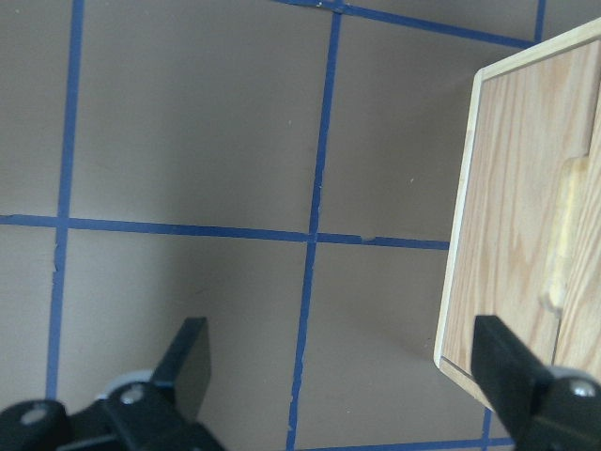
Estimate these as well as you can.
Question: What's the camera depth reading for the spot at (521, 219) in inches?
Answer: 15.8 in.

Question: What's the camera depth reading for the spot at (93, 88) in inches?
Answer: 15.9 in.

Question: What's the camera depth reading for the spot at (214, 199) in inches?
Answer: 17.3 in.

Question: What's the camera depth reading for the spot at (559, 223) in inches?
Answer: 14.2 in.

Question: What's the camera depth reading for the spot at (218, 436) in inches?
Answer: 18.2 in.

